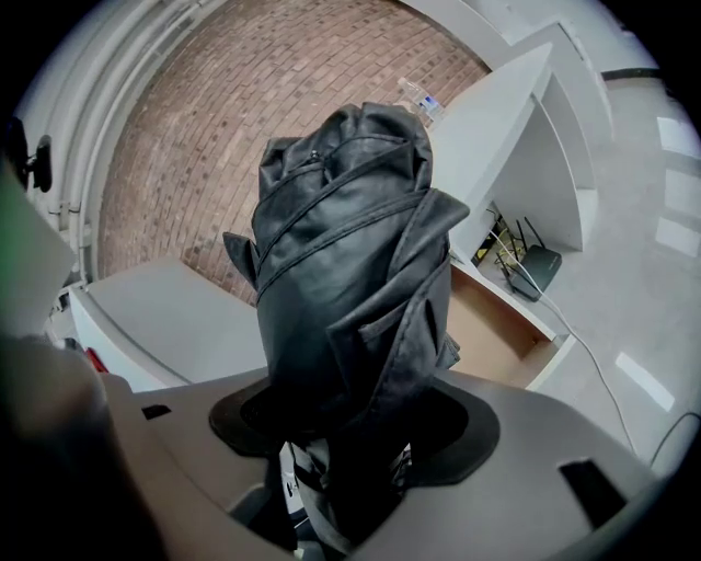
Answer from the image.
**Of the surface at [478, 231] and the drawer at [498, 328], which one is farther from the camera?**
the surface at [478, 231]

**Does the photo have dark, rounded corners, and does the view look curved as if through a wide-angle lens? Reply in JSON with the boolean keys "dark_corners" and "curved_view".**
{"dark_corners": true, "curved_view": true}

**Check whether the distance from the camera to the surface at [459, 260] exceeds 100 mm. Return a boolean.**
true

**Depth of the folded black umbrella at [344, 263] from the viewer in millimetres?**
62 mm

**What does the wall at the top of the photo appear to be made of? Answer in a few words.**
Reddish-brown brick

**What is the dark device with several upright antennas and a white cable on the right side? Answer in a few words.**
A wireless router

